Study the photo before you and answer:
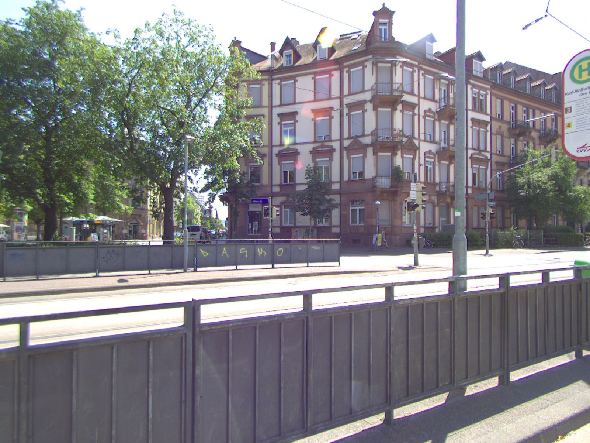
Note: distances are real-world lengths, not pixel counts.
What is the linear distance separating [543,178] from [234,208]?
2741 centimetres

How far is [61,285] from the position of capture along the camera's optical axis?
26.6 ft

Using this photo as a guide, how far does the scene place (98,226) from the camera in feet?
144

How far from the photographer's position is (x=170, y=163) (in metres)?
18.3

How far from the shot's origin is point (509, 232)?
31.9 meters

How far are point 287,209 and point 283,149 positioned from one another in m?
5.40

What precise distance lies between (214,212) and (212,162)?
29.9 feet

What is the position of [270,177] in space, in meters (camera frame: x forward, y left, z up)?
(34.33, 2.30, 3.99)

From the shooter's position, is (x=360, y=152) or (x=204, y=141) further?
(x=360, y=152)

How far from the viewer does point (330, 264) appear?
44.1 ft

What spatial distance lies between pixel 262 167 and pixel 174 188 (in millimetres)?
15175

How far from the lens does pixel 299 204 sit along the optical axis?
28.4 metres

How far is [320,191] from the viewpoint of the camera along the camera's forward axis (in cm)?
2899

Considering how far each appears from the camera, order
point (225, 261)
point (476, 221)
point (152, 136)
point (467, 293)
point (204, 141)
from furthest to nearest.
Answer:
point (476, 221), point (152, 136), point (204, 141), point (225, 261), point (467, 293)

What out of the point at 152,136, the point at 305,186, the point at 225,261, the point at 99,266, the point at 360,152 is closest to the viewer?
the point at 99,266

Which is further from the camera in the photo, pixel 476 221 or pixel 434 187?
pixel 476 221

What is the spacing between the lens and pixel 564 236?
35759 millimetres

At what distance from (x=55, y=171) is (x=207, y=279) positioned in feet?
42.6

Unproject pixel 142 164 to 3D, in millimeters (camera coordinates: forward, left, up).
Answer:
(17934, 7654, 2729)

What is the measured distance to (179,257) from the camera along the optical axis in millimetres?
11367

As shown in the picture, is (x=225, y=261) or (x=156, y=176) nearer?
(x=225, y=261)

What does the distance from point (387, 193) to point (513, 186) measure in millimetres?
13803

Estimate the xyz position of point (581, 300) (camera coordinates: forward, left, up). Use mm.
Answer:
(4241, -3231, -856)
